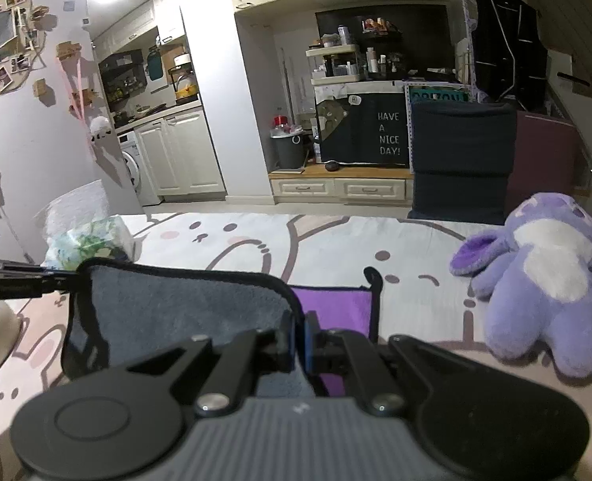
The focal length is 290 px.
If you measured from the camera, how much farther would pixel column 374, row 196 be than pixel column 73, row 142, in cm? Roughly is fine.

111

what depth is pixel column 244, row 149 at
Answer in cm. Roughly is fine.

212

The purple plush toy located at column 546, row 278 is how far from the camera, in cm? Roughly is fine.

19

